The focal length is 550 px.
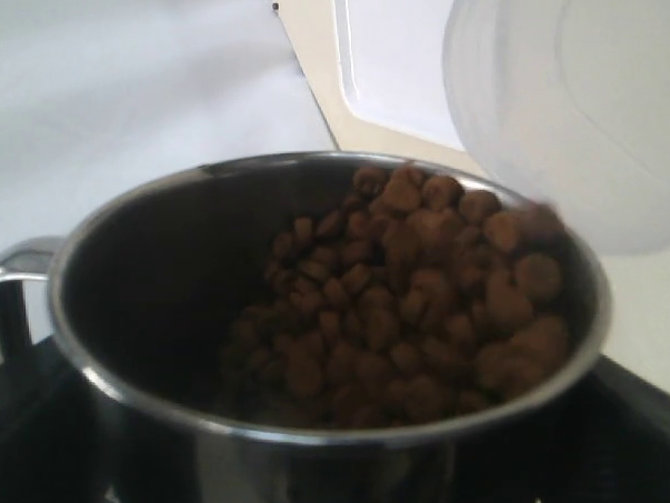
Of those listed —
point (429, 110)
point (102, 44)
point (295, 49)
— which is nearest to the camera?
point (429, 110)

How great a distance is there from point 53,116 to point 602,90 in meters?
0.497

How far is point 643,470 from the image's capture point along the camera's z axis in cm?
7.1

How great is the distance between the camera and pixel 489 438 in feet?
0.222

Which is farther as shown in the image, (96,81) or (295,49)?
(295,49)

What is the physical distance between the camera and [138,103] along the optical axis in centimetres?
53.1

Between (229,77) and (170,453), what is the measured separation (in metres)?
0.550

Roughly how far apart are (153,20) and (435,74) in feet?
1.062

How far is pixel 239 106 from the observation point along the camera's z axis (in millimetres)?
559

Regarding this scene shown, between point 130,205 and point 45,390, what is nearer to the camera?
point 45,390

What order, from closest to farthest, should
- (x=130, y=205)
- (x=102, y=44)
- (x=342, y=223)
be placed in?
1. (x=130, y=205)
2. (x=342, y=223)
3. (x=102, y=44)

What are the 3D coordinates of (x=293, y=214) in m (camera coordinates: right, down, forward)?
(-0.011, -0.009, 0.141)

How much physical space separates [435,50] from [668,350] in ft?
0.787

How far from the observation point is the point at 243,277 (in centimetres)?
14.0

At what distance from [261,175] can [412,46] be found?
312mm

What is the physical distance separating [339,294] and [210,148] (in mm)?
452

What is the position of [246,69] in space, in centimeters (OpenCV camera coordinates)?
(-9.4, -19.3, 57.2)

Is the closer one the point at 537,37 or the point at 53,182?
the point at 537,37

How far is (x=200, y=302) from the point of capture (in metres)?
0.134

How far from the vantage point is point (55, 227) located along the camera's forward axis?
0.485m

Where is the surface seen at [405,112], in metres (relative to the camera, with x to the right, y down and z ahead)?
(0.057, -0.114, 0.444)

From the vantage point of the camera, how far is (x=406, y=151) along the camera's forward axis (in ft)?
1.531

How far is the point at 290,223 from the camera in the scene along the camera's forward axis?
5.55 inches
